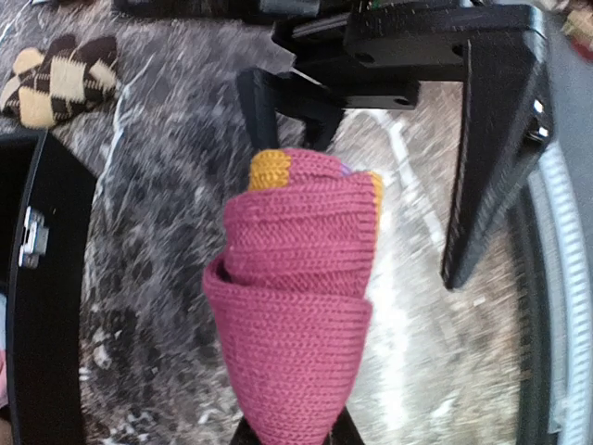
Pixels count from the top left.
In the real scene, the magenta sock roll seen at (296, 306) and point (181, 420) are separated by 43 mm, point to point.
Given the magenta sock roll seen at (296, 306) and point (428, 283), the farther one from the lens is point (428, 283).
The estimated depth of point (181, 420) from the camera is 65 mm.
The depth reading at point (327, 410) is 60 mm.
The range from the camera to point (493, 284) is 226 mm.
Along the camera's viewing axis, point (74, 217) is 182 mm out.
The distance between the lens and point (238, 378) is 64 mm.
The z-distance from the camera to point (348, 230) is 68 mm.
